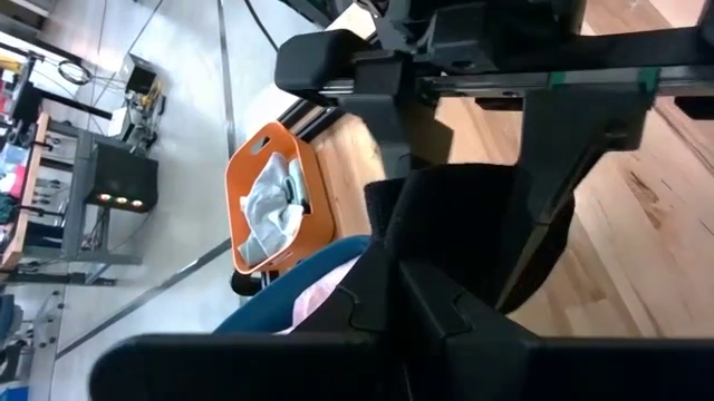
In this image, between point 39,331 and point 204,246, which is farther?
point 39,331

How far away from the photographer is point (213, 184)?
8.258 feet

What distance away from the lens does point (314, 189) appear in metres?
0.52

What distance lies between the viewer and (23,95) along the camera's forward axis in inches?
122.46

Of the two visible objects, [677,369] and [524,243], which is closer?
[677,369]

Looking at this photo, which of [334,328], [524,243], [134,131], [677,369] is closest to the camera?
[677,369]

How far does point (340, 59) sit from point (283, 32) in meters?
2.48

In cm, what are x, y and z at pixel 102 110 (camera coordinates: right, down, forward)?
(-266.1, -95.9, 369.6)

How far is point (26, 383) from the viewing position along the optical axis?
3.79 metres

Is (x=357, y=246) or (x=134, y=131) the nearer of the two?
(x=357, y=246)

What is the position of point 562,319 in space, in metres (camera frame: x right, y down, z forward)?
(0.178, 0.101, 0.313)

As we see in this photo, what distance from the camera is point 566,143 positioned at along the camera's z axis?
11.3 centimetres

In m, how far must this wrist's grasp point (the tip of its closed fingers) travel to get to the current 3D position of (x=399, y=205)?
0.02

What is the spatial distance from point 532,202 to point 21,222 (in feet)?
11.41

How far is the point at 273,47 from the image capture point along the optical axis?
2.40 meters

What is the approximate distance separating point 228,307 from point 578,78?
2251mm

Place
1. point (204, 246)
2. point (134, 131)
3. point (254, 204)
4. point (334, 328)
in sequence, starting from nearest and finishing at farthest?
1. point (334, 328)
2. point (254, 204)
3. point (204, 246)
4. point (134, 131)

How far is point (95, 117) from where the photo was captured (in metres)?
3.62

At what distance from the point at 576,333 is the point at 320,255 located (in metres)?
0.23

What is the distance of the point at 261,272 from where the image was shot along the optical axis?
523 mm

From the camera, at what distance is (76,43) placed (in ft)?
13.34

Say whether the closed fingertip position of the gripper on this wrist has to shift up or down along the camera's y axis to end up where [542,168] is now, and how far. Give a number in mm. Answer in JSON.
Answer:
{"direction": "up", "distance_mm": 30}

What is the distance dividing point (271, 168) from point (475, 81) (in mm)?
458

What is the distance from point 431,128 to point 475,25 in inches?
2.10

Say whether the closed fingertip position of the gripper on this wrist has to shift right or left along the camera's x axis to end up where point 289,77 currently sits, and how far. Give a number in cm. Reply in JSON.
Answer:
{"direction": "left", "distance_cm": 4.2}

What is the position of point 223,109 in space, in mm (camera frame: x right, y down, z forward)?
(-1006, -696, 2669)

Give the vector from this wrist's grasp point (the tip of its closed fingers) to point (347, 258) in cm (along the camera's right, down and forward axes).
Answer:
(-2.1, 3.1, 21.9)
